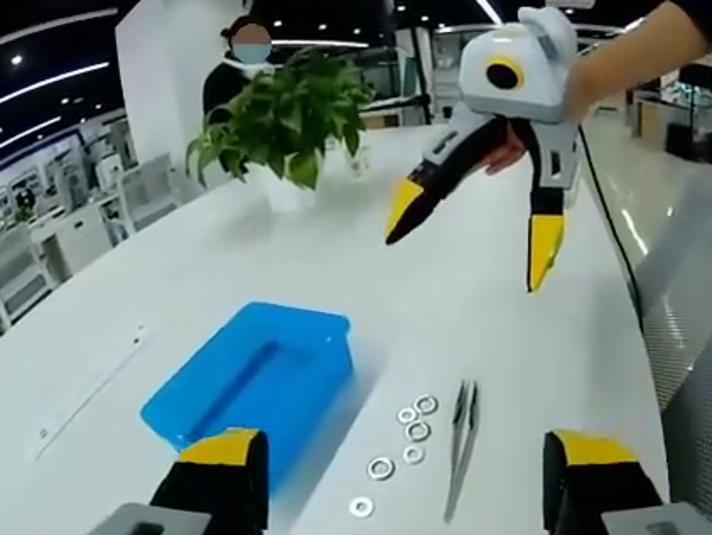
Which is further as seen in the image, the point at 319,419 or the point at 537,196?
the point at 319,419

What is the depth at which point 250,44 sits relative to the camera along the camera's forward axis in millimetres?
1403

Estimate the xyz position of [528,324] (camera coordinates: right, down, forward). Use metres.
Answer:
(0.169, 0.057, 0.317)

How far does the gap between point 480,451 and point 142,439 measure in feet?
1.000

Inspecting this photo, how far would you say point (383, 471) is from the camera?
219mm

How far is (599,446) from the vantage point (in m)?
0.076

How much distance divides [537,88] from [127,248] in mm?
993

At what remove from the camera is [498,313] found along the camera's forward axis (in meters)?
0.344

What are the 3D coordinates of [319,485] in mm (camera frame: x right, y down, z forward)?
(-30, 153, 218)

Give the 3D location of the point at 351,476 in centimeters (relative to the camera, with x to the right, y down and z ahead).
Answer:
(-0.7, 14.6, 22.0)

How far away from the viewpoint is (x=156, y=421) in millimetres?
240

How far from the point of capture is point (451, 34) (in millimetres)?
4778

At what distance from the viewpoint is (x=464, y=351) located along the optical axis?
12.12 inches

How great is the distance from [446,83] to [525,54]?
605.5 centimetres

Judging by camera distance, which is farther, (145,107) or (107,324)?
(145,107)

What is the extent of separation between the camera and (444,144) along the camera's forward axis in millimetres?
252

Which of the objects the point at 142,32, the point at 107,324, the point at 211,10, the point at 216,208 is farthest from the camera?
the point at 211,10

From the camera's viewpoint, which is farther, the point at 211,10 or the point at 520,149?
the point at 211,10

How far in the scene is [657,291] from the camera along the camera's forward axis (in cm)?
28.7

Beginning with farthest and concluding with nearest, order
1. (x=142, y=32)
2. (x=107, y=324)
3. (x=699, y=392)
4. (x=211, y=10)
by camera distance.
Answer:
(x=211, y=10), (x=142, y=32), (x=107, y=324), (x=699, y=392)

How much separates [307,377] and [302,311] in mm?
82

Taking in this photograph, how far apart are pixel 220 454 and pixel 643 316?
16.25 inches

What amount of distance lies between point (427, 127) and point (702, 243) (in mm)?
1530
